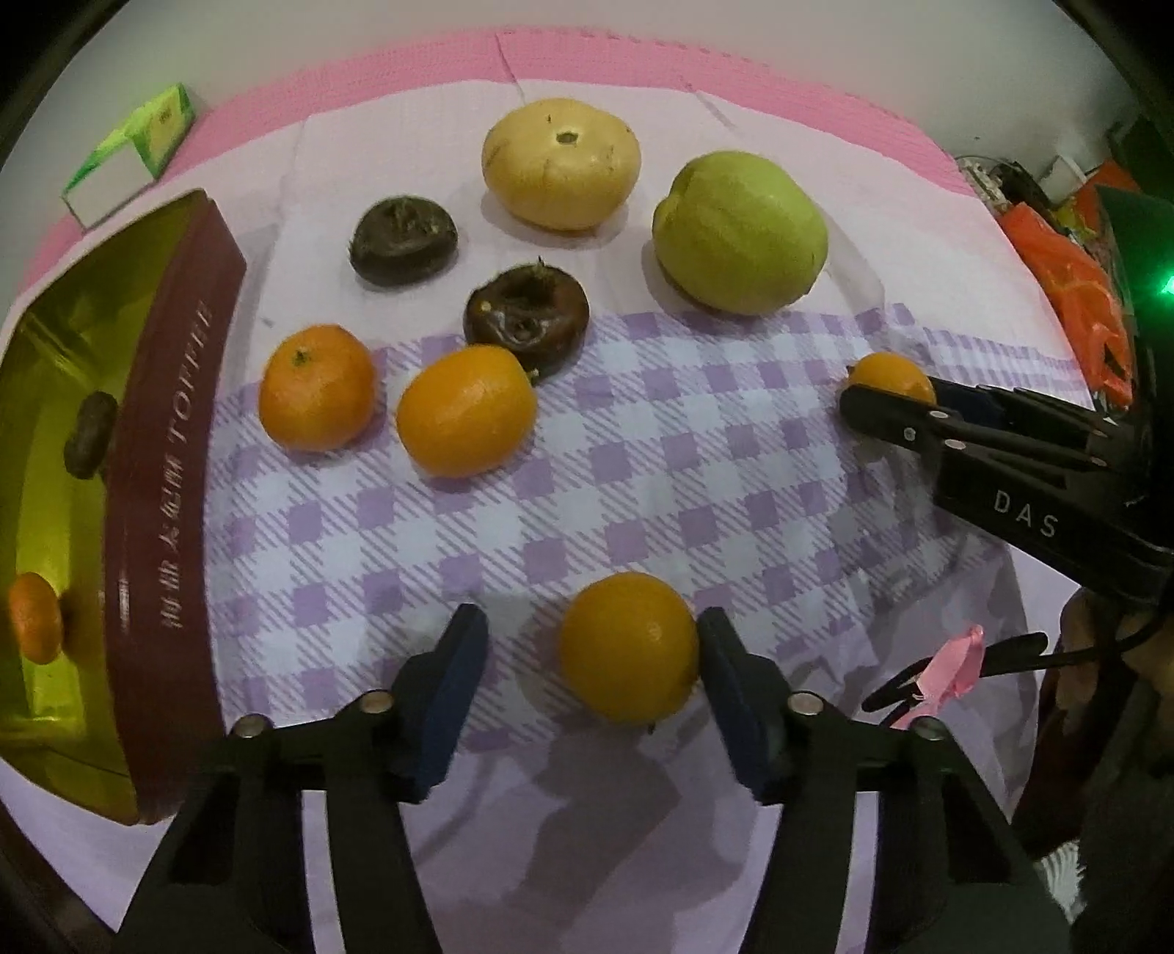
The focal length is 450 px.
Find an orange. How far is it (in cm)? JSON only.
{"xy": [320, 385], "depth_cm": 10.7}
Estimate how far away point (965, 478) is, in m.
0.088
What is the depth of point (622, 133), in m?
0.140
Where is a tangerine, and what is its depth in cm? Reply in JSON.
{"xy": [629, 650], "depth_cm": 10.0}
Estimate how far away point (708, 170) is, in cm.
12.3
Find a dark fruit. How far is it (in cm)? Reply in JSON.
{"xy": [532, 310], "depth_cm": 13.4}
